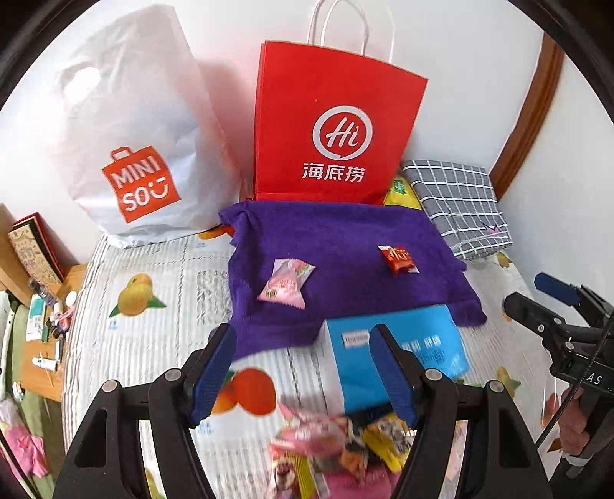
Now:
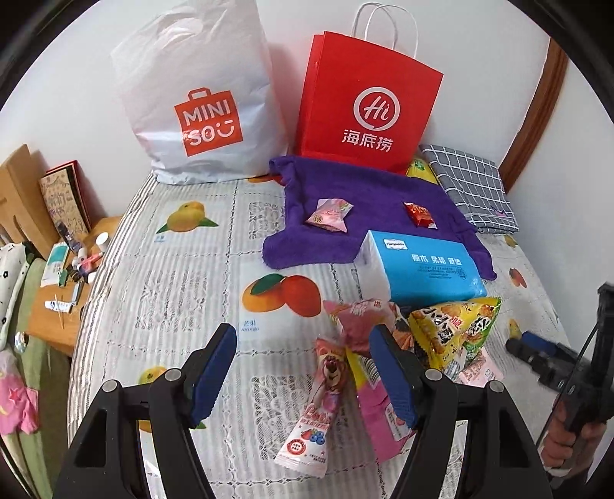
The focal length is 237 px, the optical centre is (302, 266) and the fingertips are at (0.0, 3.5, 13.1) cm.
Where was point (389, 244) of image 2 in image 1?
[348, 340]
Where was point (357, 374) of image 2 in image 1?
[305, 487]
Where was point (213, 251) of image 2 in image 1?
[163, 341]
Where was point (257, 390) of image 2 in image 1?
[220, 485]
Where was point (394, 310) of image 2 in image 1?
[345, 429]
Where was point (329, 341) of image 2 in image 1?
[281, 444]
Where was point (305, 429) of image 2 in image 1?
out of view
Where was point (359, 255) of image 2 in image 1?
[318, 340]
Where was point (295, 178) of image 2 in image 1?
[244, 238]
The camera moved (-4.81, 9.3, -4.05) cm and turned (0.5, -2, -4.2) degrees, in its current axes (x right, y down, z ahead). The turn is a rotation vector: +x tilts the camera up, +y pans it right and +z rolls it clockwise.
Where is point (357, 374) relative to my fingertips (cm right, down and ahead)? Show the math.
Same point in image 1: (305, 487)
Lens distortion: too large to triangulate
Depth by eye ≈ 16.6 cm
Right of the camera ≈ 4.2 cm
Down from the camera ≈ 8.3 cm
Offset = (right, down, depth) - fingertips = (4.2, 8.3, 16.6) - (0.0, 3.5, 13.1) = (4.2, 4.8, 3.5) cm
If I closed now, would that point be between the fingertips? no
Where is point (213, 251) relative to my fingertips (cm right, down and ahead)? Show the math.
Same point in image 1: (163, 341)
Lens distortion: too large to triangulate
Depth by eye ≈ 26.8 cm
Right of the camera ≈ -10.6 cm
Down from the camera ≈ -1.7 cm
Offset = (right, down, depth) - fingertips = (-10.6, -1.7, 26.8) - (0.0, 3.5, 13.1) = (-10.6, -5.2, 13.7) cm
If I closed now, would that point be between the fingertips? no
